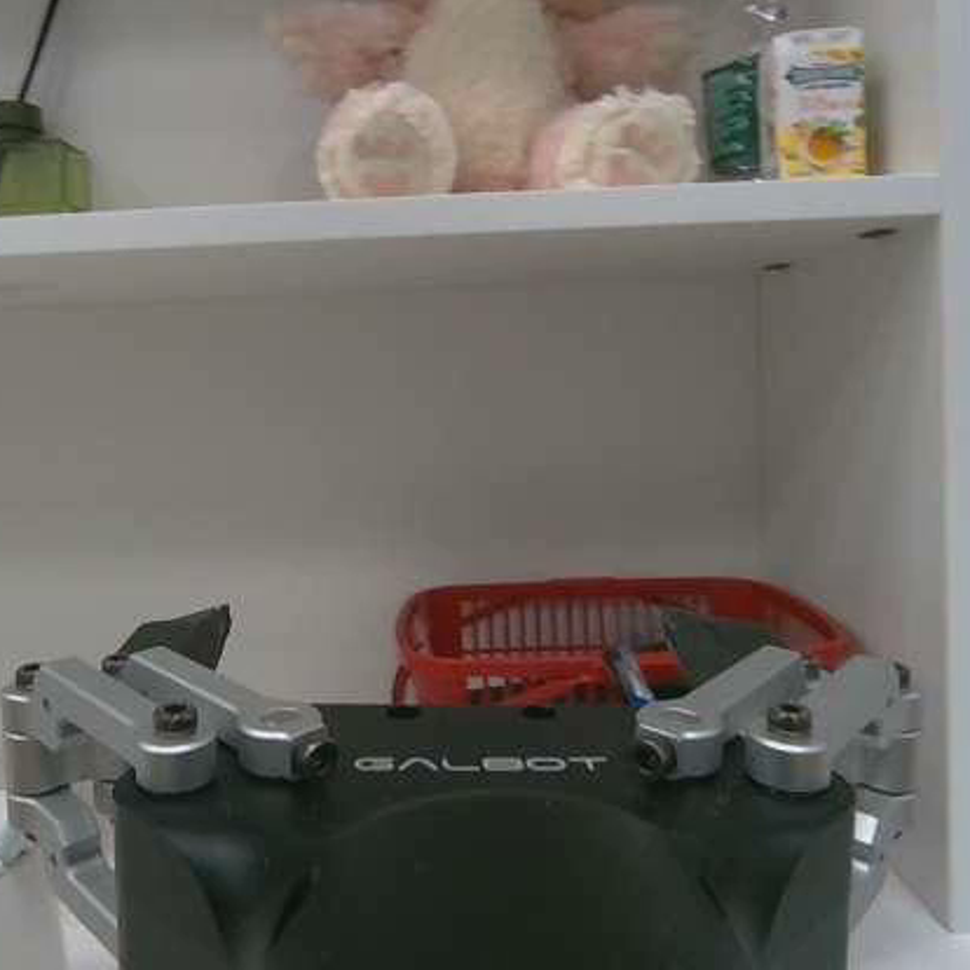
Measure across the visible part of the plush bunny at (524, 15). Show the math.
Actual span: about 21.4 cm
Opposite edges: (272, 26), (665, 9)
Span in the image = sqrt((665 - 272)^2 + (26 - 9)^2) = 393 px
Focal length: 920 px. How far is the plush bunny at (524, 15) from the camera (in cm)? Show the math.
Depth = focal length * actual span / span in the image = 920 * 21.4 / 393 = 50.1 cm
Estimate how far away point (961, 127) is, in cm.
37.0
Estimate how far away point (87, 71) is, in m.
0.607
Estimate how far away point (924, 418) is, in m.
0.393
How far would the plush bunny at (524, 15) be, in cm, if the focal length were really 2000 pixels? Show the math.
Depth = focal length * actual span / span in the image = 2000 * 21.4 / 393 = 108.9 cm
